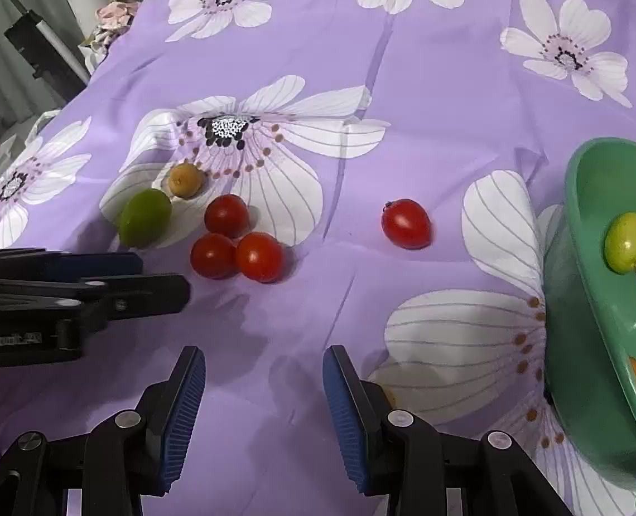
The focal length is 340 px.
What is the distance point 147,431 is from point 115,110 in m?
0.42

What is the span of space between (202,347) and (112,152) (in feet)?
0.83

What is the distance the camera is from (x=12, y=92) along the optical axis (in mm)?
1248

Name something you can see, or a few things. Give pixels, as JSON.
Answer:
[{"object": "green fruit", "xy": [626, 241]}, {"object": "green bowl", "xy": [570, 330]}]

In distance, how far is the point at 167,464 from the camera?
0.06 meters

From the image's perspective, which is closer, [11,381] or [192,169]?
[11,381]

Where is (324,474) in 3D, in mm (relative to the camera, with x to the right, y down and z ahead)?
(6, 96, 132)

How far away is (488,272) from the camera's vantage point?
0.17 metres

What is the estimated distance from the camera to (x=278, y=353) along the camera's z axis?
17.2 cm

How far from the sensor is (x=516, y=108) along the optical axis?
266mm

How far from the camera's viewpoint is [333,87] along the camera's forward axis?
1.044 feet

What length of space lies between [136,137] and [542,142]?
361mm

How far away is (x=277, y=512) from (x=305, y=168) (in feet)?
0.70

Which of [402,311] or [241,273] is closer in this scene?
[402,311]

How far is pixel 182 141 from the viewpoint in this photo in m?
0.25

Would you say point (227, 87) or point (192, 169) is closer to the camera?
point (192, 169)

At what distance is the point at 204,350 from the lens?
0.17 m

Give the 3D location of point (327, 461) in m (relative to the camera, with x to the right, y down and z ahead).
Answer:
(0.007, 0.091, 0.136)
